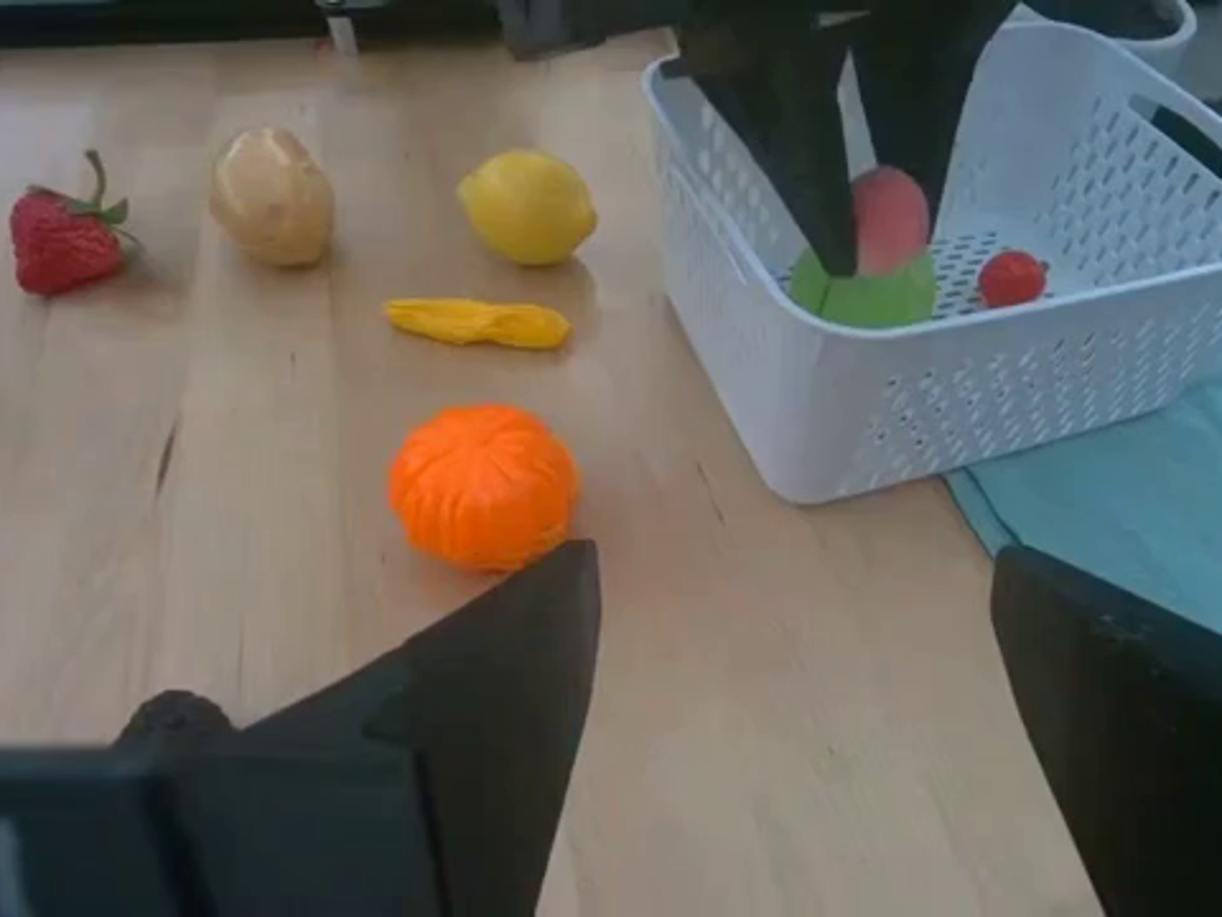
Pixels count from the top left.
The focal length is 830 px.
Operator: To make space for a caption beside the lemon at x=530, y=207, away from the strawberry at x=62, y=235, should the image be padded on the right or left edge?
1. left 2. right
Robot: 2
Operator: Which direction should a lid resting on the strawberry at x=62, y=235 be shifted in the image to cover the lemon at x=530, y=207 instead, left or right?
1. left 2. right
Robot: 2
